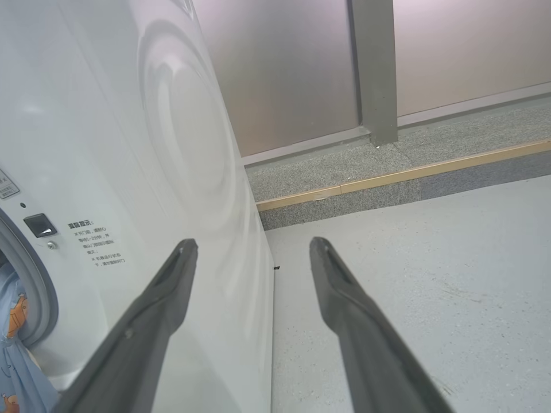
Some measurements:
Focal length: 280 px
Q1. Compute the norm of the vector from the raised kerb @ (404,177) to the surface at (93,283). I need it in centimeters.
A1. 88.2 cm

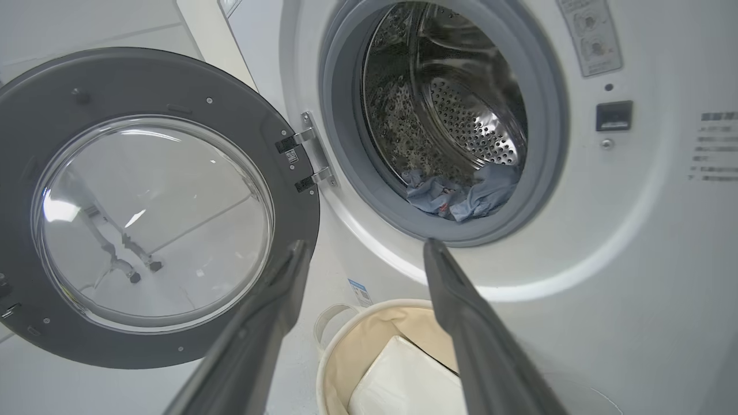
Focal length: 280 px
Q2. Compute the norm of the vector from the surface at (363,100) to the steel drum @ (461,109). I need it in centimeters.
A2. 27.1 cm

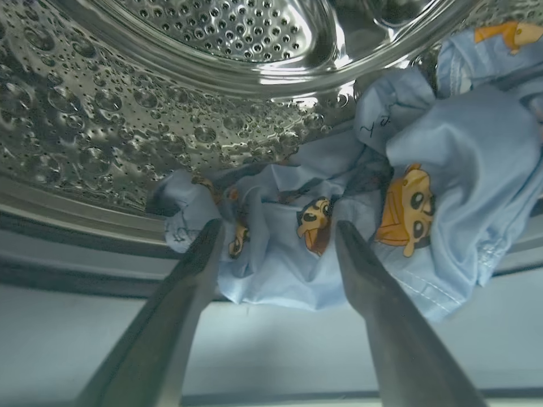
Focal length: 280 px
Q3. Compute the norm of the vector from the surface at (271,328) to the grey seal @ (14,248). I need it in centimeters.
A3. 14.7 cm

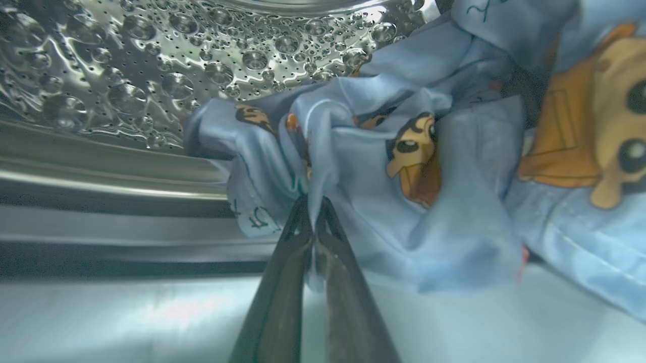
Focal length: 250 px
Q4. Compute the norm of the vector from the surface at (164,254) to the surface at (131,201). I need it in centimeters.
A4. 3.2 cm

